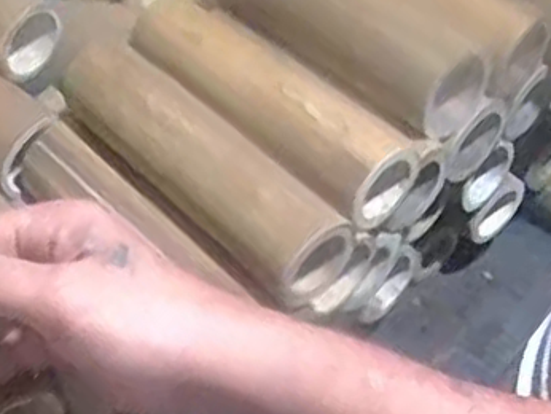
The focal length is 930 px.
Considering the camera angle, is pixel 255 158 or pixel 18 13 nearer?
pixel 255 158

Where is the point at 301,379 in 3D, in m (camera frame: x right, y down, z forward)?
(0.010, 0.064, 0.341)

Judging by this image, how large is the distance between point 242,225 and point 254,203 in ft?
0.042

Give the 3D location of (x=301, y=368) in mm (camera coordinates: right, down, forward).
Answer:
(10, 60, 342)

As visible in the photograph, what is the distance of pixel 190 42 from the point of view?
1.662ft

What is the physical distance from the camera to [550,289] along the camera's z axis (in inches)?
27.58

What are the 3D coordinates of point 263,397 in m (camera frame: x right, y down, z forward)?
(-0.005, 0.071, 0.347)

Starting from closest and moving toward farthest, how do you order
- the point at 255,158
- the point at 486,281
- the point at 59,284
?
the point at 59,284 → the point at 255,158 → the point at 486,281

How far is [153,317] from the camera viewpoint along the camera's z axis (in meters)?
0.335

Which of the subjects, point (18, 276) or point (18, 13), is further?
point (18, 13)

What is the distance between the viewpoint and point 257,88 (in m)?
0.483

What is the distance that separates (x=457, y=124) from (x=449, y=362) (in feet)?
0.679

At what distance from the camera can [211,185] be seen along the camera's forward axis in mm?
444

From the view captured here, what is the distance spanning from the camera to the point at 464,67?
0.499m

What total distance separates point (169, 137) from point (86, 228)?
11.5 centimetres

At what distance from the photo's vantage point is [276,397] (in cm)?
34.5

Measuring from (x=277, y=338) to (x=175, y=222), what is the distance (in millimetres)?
138

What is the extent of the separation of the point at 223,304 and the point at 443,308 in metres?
0.357

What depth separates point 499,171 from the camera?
627 mm

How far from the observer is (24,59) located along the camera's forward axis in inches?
22.61

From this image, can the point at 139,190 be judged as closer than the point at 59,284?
No

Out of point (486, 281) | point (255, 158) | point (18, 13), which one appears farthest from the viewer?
point (486, 281)

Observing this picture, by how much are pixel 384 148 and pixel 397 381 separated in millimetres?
149
